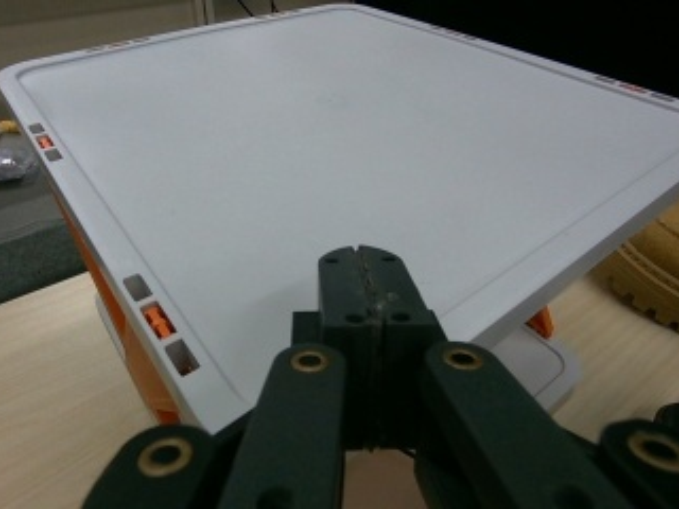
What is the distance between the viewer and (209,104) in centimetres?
20.1

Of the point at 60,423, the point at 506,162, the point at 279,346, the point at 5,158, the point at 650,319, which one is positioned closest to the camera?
the point at 279,346

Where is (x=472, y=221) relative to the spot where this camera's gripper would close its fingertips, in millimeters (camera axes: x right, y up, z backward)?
(33, 17, -21)

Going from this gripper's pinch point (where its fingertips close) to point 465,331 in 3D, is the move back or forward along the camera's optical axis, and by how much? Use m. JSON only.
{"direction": "back", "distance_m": 0.024}

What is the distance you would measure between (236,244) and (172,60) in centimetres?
17.0

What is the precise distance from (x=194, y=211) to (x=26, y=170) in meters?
1.825

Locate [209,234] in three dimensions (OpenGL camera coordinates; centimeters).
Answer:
(-3.5, 0.5, -12.3)

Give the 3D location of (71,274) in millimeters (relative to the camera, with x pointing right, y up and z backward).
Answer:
(-739, -55, -1230)

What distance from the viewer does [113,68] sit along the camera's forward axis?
0.754 ft

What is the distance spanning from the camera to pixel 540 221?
13.3 cm

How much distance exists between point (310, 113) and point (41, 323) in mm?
258

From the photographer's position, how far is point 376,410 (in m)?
0.080

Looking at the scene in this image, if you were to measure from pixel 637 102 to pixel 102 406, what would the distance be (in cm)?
32.9

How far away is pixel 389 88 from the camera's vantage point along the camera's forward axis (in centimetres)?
22.2

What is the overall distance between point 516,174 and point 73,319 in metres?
0.309

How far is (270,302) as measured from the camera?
0.097 metres

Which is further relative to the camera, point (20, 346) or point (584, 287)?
point (584, 287)

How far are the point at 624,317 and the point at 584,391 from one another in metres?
0.086

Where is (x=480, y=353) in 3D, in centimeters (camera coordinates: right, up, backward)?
(2.2, -1.5, -7.2)

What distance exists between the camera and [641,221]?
5.66 inches

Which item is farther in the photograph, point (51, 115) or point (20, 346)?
point (20, 346)

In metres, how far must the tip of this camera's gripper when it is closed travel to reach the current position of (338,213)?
0.033

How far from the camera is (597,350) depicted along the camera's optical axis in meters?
0.326

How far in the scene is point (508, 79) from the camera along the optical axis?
234 millimetres

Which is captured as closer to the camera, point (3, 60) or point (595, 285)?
point (595, 285)

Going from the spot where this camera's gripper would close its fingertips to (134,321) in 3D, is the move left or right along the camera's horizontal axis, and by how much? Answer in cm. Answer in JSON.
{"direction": "left", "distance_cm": 4.8}

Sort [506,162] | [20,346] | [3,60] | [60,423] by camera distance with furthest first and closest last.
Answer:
[3,60] > [20,346] > [60,423] > [506,162]
